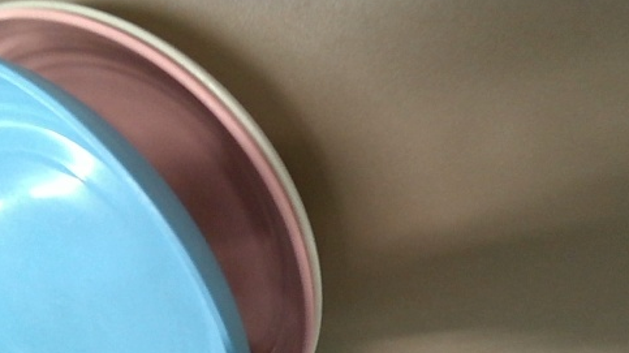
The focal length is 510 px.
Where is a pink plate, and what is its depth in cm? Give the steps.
Pixel: (155, 97)
Edges: (23, 2), (319, 315)
Size in pixels = √((319 - 23)² + (315 - 2)²) = 431 px
Actual size ≈ 15.5 cm
Distance from the camera = focal length · actual size / size in pixels = 510 · 15.5 / 431 = 18.3 cm
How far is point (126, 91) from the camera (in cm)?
19.0
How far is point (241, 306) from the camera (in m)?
0.201
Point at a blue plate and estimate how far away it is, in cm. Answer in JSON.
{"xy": [47, 292], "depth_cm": 19.2}
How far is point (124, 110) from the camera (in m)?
0.192
